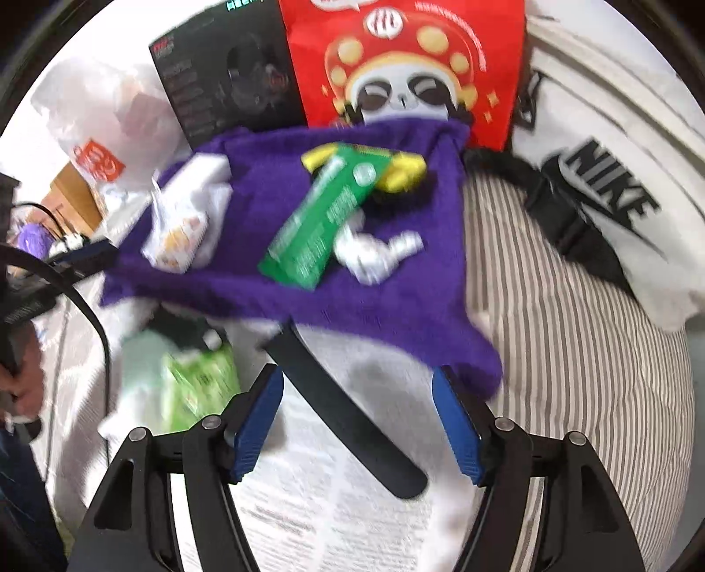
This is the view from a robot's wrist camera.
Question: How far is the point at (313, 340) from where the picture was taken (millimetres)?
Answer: 170 mm.

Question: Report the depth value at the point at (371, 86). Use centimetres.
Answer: 20.9 cm.

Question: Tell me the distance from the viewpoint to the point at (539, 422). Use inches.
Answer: 4.9 in.

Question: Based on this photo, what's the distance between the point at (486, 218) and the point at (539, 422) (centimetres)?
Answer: 17.0 cm.

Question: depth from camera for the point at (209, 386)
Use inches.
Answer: 5.2 in.

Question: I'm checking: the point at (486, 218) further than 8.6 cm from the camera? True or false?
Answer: True.

